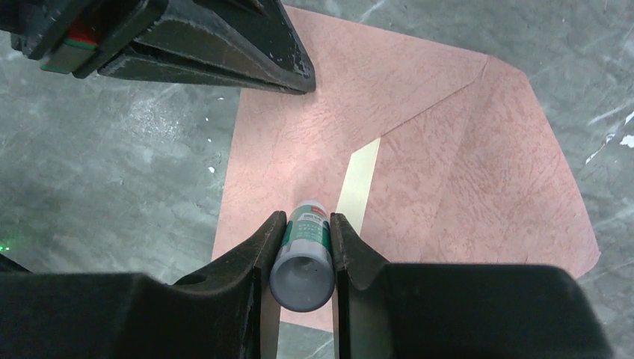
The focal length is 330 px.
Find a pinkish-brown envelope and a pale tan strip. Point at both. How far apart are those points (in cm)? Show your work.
Pinkish-brown envelope: pixel (474, 200), depth ≈ 16.7 cm
Pale tan strip: pixel (357, 179), depth ≈ 16.6 cm
Gap across the image ≈ 6.1 cm
Depth gap = 16.7 − 16.6 = 0.1 cm
Straight-line distance = √(gap across the image² + depth gap²) = √(6.1² + 0.1²) = 6.1 cm
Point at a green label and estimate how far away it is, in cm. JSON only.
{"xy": [309, 227], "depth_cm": 12.3}
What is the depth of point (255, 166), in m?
0.166
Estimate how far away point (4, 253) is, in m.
0.187
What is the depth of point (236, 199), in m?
0.171
